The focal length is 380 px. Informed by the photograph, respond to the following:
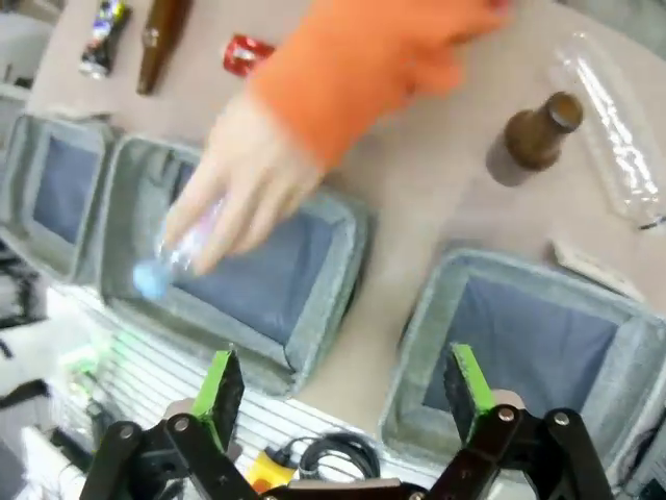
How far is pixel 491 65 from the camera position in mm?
369

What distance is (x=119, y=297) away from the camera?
43.7 centimetres

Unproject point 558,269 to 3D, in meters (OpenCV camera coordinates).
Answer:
(0.215, 0.012, 0.317)

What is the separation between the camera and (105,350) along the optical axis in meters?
0.69

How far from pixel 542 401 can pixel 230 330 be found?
389mm

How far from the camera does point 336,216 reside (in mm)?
397

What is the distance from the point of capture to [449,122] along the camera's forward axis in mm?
387

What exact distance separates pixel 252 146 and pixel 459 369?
193 mm

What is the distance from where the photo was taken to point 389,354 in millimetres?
419

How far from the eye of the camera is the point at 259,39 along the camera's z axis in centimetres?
43.2

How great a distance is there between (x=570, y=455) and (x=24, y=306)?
268.9 centimetres

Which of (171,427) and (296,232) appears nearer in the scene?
(171,427)

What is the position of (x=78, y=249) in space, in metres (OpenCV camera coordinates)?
(-0.345, -0.010, 0.430)

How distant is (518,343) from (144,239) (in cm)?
48.1

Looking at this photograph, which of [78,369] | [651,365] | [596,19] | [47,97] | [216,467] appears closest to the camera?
[216,467]

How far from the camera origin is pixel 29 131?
490 mm

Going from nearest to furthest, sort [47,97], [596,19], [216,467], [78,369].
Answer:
[216,467], [596,19], [47,97], [78,369]

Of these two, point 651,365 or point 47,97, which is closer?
point 651,365

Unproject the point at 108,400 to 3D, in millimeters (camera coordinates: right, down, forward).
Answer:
(-506, 323, 703)

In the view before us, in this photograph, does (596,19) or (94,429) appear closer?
(596,19)

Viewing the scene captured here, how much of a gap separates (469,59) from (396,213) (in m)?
0.20

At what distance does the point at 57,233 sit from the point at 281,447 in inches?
21.59

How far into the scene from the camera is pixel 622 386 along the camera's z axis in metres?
0.33
